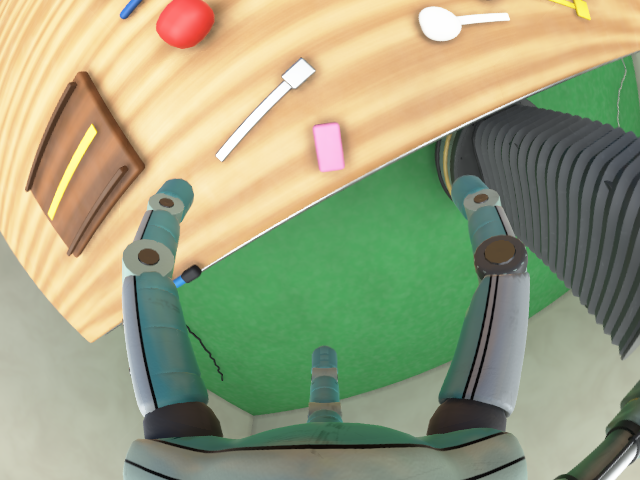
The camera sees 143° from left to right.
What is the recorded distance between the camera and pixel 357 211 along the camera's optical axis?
44.86 inches

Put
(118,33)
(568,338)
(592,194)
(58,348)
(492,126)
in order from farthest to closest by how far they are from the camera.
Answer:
(568,338)
(58,348)
(492,126)
(592,194)
(118,33)

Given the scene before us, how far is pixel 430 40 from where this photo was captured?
193 mm

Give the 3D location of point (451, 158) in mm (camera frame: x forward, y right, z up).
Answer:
(789, 462, 286)

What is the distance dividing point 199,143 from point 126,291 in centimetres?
24.4

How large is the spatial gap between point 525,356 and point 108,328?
7.900 ft

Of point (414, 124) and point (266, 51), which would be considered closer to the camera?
point (266, 51)

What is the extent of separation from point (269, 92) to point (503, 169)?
72.7 centimetres

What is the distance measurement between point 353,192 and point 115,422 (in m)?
2.23

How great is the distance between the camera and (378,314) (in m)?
1.47

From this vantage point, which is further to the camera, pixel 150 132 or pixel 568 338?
pixel 568 338

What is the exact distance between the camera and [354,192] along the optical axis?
3.590 ft

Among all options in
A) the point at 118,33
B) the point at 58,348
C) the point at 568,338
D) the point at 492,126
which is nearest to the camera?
the point at 118,33

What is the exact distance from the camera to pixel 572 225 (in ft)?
1.24

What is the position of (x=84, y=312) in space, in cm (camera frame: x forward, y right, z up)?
(41.3, -56.5, -17.4)

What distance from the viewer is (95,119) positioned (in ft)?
0.67

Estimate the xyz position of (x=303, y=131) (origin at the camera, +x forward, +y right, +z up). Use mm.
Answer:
(248, -17, 112)

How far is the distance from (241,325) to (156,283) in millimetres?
1629

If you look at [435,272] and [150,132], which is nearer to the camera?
[150,132]

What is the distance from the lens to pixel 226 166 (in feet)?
0.87

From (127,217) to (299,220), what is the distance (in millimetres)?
889

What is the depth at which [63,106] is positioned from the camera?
0.594 feet

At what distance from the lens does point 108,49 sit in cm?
17.6
